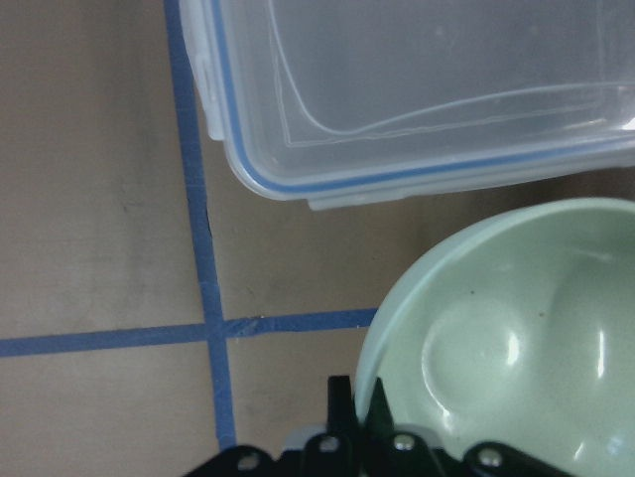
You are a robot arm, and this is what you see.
Q1. Is the green bowl at pixel <496, 338> out past 0.14 m from the camera?
A1. yes

Q2. Between the point at <243, 255> and the point at <276, 198>, which is further from where the shot was taken?
A2. point at <243, 255>

Q3. Which is the more distant of the point at <382, 374> and the point at <598, 85>?
A3. point at <598, 85>

Q4. How far is the green bowl at pixel <496, 338> away from the point at <276, 198>, in metres? Digits only.
A4. 0.106

Q5. Depth reading at the point at <71, 285>, in metres? Digits only.
A5. 0.241

Q6. how far away is the point at <400, 89> from the camera in this shot
I need it in metres. Digits only.
A6. 0.229

Q7. need distance the point at <382, 374> to the point at <71, 285>
I need it in metres. Digits only.
A7. 0.170

